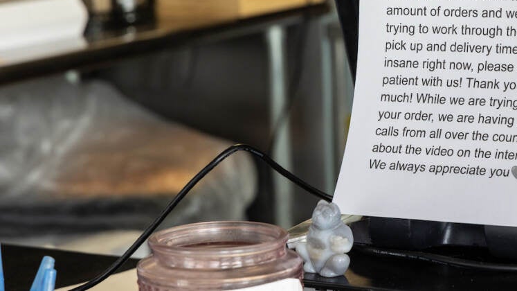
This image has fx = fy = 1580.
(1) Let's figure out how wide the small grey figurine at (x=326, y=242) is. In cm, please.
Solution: It measures about 4.6 cm.
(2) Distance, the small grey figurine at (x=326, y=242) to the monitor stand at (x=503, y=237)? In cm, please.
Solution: It's about 14.7 cm.
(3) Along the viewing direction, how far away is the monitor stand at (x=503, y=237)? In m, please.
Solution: Around 1.302 m.
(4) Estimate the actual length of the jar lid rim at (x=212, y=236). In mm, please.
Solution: That's around 105 mm.
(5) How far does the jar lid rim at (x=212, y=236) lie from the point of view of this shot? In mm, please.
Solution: It's about 1198 mm away.
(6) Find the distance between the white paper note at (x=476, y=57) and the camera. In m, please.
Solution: The depth is 1.269 m.
